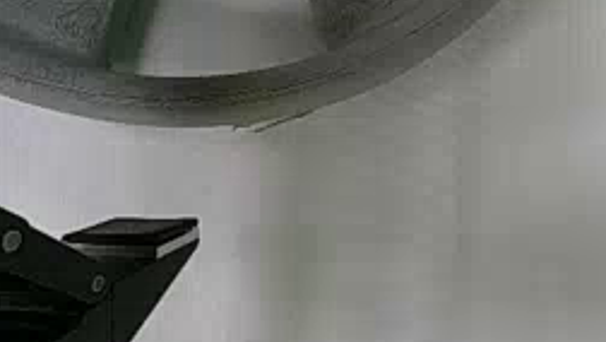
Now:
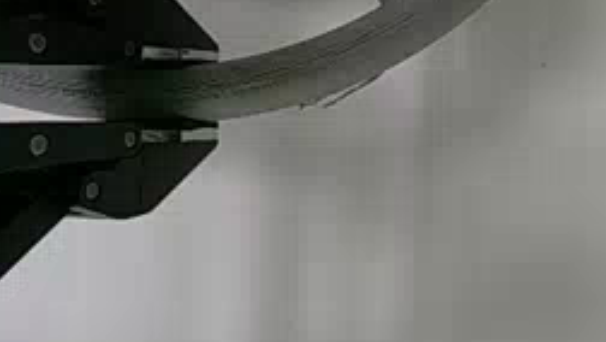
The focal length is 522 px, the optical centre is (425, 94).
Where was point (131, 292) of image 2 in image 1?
hidden
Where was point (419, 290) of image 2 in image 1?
[457, 306]
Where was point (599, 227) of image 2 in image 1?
out of view
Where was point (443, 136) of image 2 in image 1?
[489, 118]
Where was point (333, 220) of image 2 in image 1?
[352, 221]
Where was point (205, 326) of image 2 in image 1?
out of view
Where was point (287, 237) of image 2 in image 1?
[295, 241]
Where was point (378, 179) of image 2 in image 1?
[408, 171]
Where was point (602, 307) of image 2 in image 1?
out of view
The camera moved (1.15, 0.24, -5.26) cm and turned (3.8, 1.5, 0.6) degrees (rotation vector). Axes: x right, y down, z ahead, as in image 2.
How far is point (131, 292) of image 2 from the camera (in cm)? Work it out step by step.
Same point in image 1: hidden, so can't triangulate
Depth by eye ≈ 23.8 cm
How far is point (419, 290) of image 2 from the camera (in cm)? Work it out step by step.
Same point in image 1: (457, 306)
Lens distortion: small
Corrected for the turn = (457, 306) rotated by (-3.8, -1.5, -0.6) degrees = (447, 347)
Parallax in y = 347 - 290 = 57 px
Pixels from centre = 347 - 94 = 253 px
Depth = (focal length * move down - pixels from centre * move ahead) / parallax = (522 * 0.24 - 253 * (-5.26)) / 57 = (125.28 - (-1330.78)) / 57 = 1456.06 / 57 = 25.5 cm
